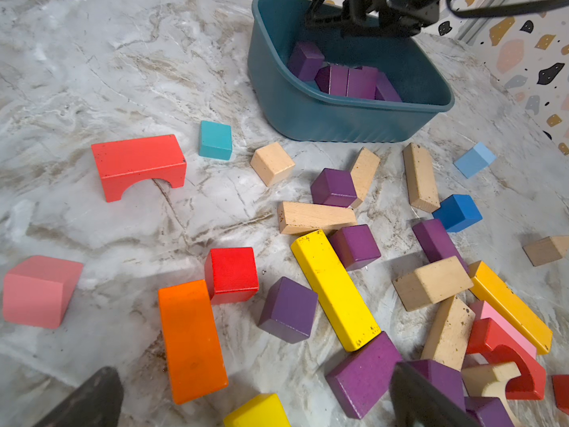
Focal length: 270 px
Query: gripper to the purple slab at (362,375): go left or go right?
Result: right
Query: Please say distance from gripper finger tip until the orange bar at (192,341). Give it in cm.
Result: 6.8
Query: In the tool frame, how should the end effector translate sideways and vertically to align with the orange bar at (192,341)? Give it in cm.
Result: left 3.6, down 3.6
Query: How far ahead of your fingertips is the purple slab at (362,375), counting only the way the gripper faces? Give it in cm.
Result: 6.0
